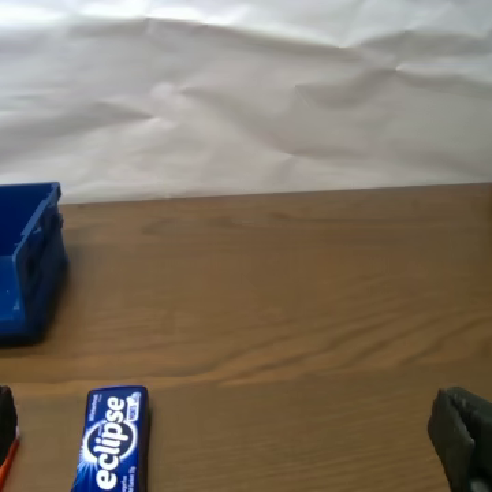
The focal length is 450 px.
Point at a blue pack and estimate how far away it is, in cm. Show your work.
Pixel: (112, 457)
Edges: (82, 437), (147, 441)
Size in the image = √((147 − 82)² + (441 − 437)²) = 65 px
Physical size ≈ 3.8 cm
Distance = focal length × physical size / size in the image = 450 × 3.8 / 65 = 26.3 cm
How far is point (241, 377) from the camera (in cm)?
33.5
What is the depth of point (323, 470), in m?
0.269
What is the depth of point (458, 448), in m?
0.089
